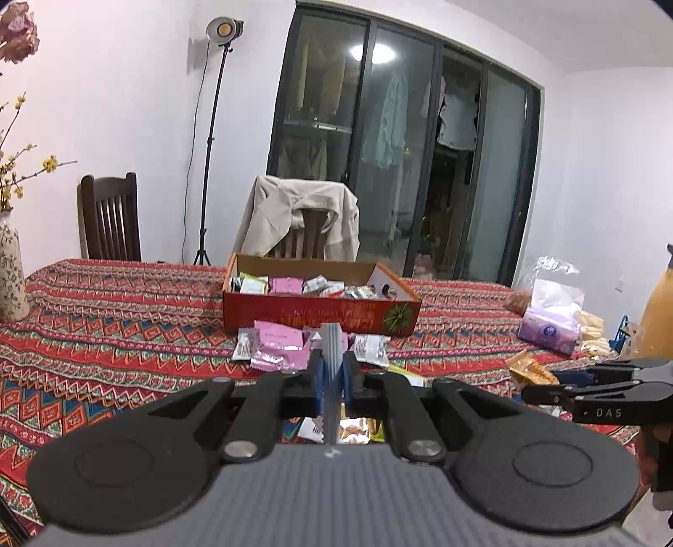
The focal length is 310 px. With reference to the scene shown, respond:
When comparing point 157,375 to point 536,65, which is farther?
point 536,65

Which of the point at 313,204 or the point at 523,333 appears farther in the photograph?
the point at 313,204

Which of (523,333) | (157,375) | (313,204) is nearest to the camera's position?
(157,375)

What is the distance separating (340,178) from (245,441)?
2.267 meters

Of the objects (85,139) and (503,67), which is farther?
(503,67)

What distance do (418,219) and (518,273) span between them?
4.017 feet

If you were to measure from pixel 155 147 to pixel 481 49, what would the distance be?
253.6cm

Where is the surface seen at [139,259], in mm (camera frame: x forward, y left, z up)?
(1118, 805, 92)

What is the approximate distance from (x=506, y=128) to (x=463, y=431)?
3.019 metres

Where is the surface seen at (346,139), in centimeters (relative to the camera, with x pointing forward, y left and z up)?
(211.3, -9.1, 102.7)

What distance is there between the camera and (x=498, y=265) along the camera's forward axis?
8.874ft

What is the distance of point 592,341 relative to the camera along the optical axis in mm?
553

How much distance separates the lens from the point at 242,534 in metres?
0.037

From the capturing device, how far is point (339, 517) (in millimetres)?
41

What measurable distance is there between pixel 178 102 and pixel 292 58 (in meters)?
0.902

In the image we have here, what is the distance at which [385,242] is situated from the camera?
2.429m

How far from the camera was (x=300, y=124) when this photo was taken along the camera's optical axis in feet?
6.595

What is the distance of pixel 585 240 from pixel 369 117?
214.8cm

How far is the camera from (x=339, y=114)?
6.685ft

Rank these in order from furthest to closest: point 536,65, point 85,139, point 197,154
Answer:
point 536,65 → point 197,154 → point 85,139

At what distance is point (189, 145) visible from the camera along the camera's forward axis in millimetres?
1632

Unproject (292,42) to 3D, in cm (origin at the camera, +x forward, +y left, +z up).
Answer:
(170.9, 28.6, 165.7)

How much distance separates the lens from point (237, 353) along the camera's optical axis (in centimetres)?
40.5
